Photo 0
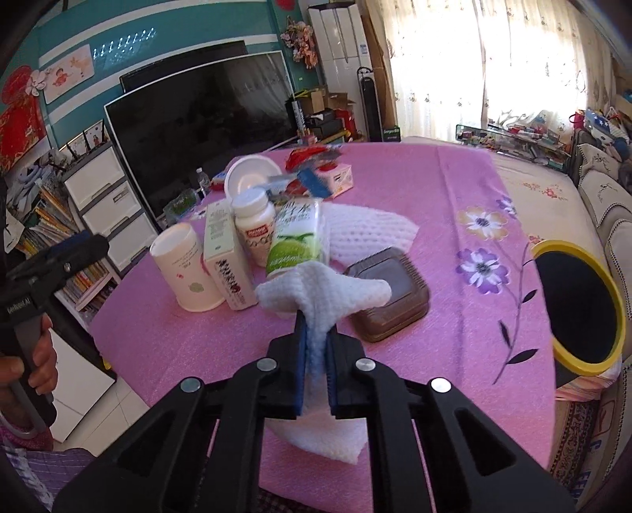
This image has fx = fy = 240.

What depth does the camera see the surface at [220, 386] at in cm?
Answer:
roughly 6.8 cm
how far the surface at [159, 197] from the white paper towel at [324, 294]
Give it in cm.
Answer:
roughly 155.5 cm
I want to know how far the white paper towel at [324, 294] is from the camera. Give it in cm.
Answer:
roughly 10.8 cm
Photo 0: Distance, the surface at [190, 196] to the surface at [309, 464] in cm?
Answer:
roughly 148.2 cm
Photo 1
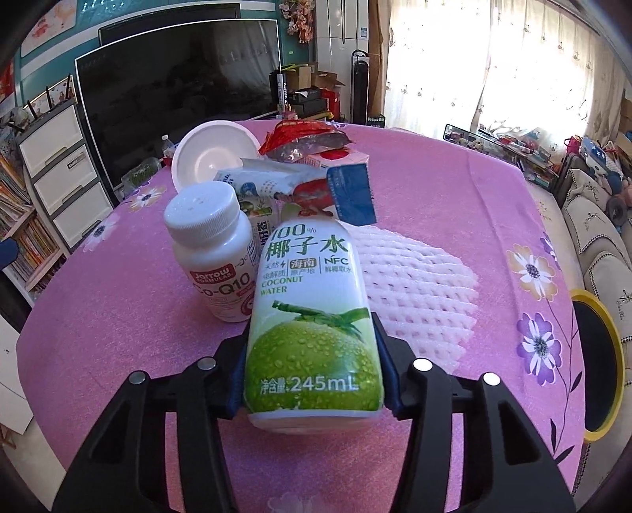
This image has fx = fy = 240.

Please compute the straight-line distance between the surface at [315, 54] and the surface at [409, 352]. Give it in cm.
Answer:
roughly 262.2 cm
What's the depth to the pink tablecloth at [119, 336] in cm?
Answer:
roughly 14.0 cm
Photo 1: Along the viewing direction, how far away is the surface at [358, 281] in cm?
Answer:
roughly 10.0 cm
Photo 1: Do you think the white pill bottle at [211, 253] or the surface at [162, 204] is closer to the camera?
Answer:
the white pill bottle at [211, 253]
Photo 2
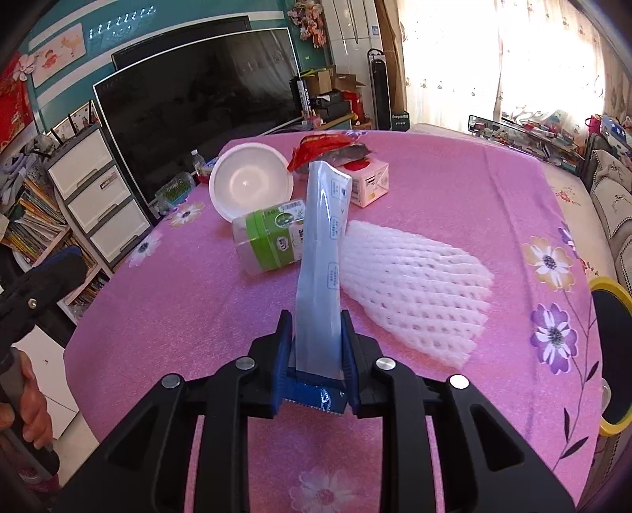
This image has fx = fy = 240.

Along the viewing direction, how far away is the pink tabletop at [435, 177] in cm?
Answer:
roughly 28.2 cm
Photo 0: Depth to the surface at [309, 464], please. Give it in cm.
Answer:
roughly 12.3 cm
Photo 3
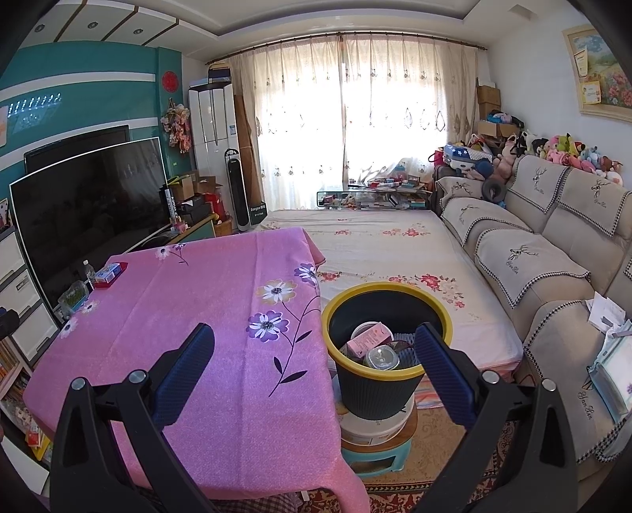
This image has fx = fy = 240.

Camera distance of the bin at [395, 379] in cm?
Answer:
roughly 29.5 cm
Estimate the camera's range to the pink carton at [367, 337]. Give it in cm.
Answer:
roughly 44.7 cm
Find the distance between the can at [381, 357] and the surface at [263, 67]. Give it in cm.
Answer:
roughly 317.9 cm
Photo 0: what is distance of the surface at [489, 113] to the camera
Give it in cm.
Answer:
roughly 172.6 cm
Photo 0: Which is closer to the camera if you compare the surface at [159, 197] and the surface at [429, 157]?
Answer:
the surface at [429, 157]
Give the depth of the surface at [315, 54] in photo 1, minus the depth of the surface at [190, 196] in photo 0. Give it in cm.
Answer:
44.9 cm
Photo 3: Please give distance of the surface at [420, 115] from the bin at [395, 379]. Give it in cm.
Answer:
roughly 287.0 cm
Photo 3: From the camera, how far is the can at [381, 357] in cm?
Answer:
roughly 34.5 cm
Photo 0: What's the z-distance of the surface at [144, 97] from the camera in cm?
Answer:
roughly 93.3 cm
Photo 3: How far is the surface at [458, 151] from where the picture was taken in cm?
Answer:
roughly 183.4 cm
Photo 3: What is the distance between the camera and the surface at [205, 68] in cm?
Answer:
roughly 226.4 cm
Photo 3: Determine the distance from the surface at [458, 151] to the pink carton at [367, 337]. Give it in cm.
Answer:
roughly 220.1 cm
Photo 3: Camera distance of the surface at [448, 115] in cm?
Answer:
roughly 214.0 cm
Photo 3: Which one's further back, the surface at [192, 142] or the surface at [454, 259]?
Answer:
the surface at [192, 142]
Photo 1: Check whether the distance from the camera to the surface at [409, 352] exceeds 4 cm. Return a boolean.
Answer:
true
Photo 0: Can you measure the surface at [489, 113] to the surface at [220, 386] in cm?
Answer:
roughly 298.0 cm
